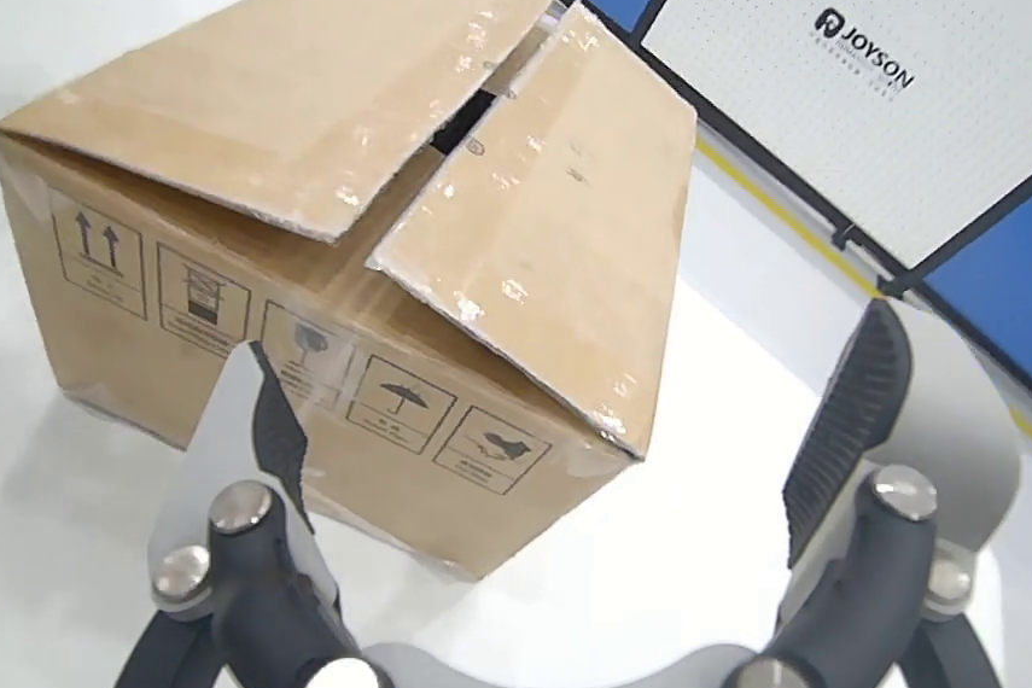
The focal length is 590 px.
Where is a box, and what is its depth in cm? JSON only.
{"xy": [461, 319], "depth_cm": 18.6}
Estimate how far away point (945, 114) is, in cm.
205.3
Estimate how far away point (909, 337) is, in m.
0.088
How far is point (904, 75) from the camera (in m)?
2.062
